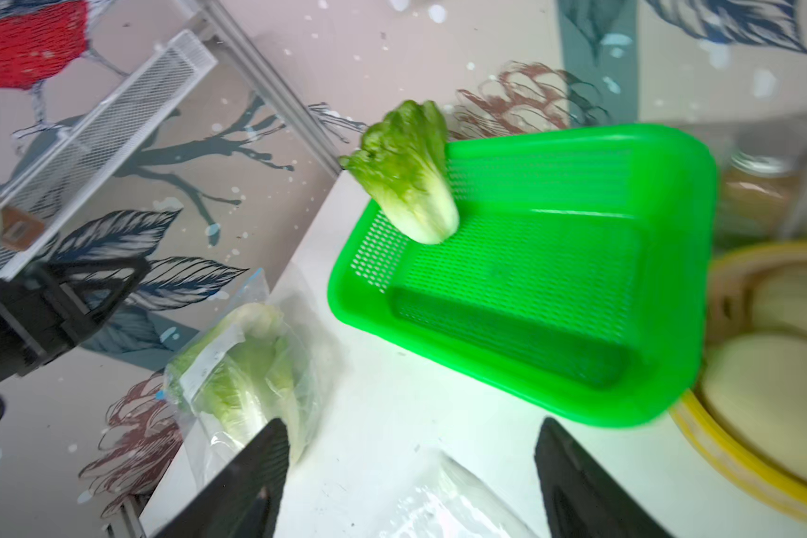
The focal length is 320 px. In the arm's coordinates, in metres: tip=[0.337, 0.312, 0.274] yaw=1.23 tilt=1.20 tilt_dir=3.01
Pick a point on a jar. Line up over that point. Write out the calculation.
Jar: at (763, 184)
Where the gripper would land: (552, 500)
Offset right in the image ≈ 0.211 m
Offset up in the image ≈ 0.168 m
Image right, in the arm's axes = (cos(yaw), sin(yaw)) = (cos(1.23), sin(1.23)) = (0.334, 0.942)
Image up, in the arm's axes = (-sin(yaw), cos(yaw)) = (-0.942, 0.334)
Move = offset right · image right + offset up · image up = 0.211 · (0.334, 0.942) + 0.168 · (-0.942, 0.334) = (-0.088, 0.255) m
Goal = tip + move = (0.337, 0.312) + (-0.088, 0.255) = (0.249, 0.567) m
Length of the move = √((-0.088)² + 0.255²) = 0.270 m
Already lined up (within 0.02 m)? 0.270 ≥ 0.02, so no
